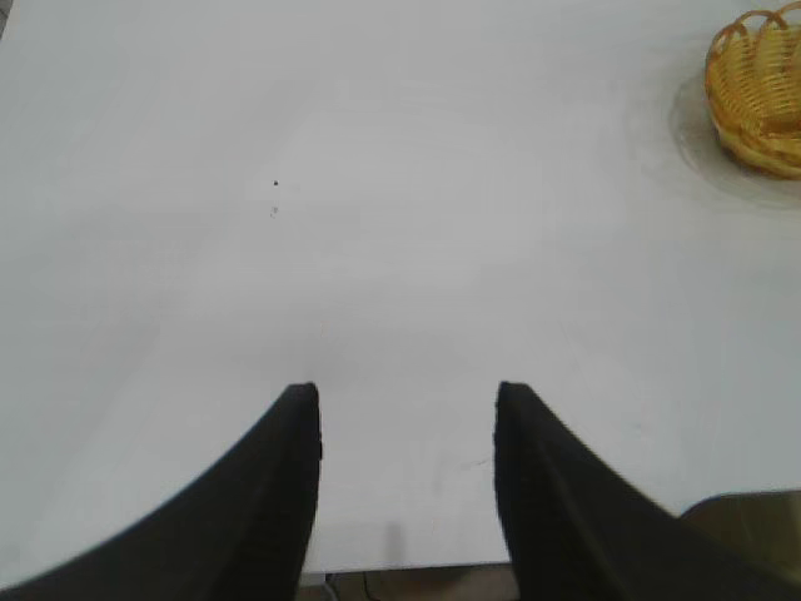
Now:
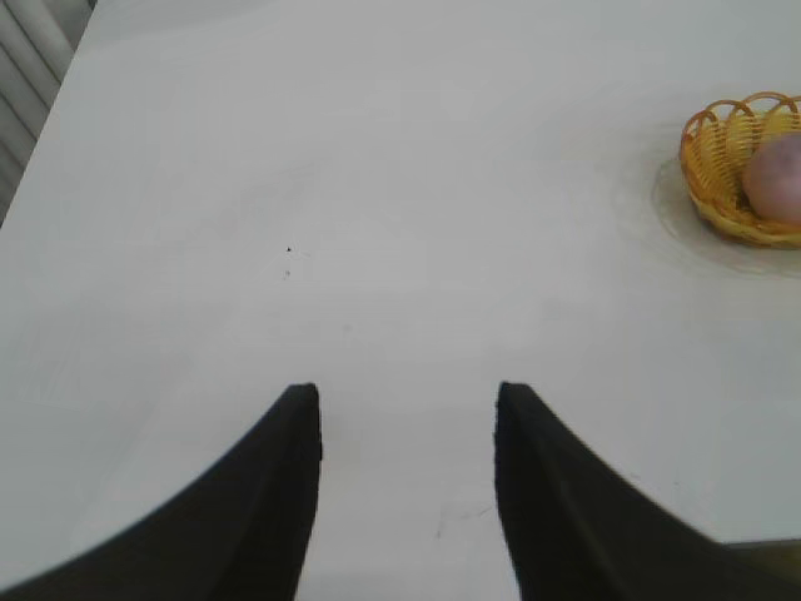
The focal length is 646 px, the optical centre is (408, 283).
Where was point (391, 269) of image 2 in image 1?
[386, 203]
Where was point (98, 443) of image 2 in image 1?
[82, 391]
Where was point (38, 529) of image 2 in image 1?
[26, 478]
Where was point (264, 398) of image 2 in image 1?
[254, 343]
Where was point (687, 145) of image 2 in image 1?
[713, 64]
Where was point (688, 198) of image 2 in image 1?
[710, 123]
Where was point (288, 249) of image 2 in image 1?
[275, 183]
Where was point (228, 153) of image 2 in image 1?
[207, 69]
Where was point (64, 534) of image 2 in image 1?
[53, 483]
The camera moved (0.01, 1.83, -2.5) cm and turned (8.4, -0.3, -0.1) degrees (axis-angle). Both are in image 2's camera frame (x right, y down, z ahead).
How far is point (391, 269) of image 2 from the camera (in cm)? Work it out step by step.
In image 1: (386, 203)
Lens distortion: small
With the camera's turn undone = (386, 203) rotated by (-8.4, 0.3, 0.1) degrees = (390, 298)
Shift in y = 298 - 269 = 29 px
Pixels from centre = 298 - 283 = 15 px
Depth = (focal length * move down - pixels from centre * move ahead) / shift = (646 * 1.83 - 15 * (-2.5)) / 29 = (1182.18 - (-37.5)) / 29 = 1219.68 / 29 = 42.1 cm
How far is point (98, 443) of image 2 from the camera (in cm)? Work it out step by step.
In image 1: (82, 391)
Lens distortion: small
With the camera's turn undone = (82, 391) rotated by (-8.4, 0.3, 0.1) degrees = (74, 491)
Shift in y = 491 - 443 = 48 px
Pixels from centre = 491 - 283 = 208 px
Depth = (focal length * move down - pixels from centre * move ahead) / shift = (646 * 1.83 - 208 * (-2.5)) / 48 = (1182.18 - (-520)) / 48 = 1702.18 / 48 = 35.5 cm
